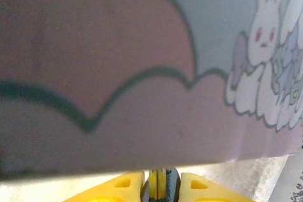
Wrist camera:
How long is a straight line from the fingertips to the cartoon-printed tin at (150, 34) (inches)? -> 2.5 inches
